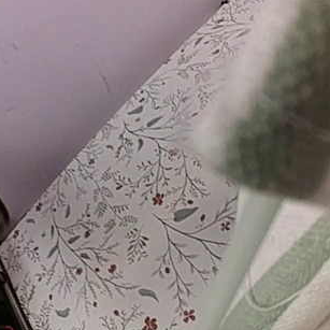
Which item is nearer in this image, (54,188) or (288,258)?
(288,258)

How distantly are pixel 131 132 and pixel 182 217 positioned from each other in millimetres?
208

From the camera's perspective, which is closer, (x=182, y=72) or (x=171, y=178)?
(x=171, y=178)

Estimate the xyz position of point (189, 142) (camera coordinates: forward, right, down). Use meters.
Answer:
(0.499, 0.034, -0.031)

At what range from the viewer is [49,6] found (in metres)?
0.585

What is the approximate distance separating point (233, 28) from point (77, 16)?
28.4cm

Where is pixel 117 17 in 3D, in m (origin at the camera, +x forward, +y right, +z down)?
(0.669, -0.093, -0.285)

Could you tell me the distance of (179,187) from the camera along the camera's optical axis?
0.457m

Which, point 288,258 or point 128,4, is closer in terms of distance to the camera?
point 288,258

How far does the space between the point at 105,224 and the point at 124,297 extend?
0.120 metres

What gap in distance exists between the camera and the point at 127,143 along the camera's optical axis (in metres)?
0.576

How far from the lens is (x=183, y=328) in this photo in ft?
1.107

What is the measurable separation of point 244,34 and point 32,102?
15.58 inches

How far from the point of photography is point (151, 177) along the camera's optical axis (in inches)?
19.56

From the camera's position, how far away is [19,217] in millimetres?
695

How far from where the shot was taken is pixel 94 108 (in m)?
0.711

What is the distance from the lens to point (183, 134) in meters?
0.517
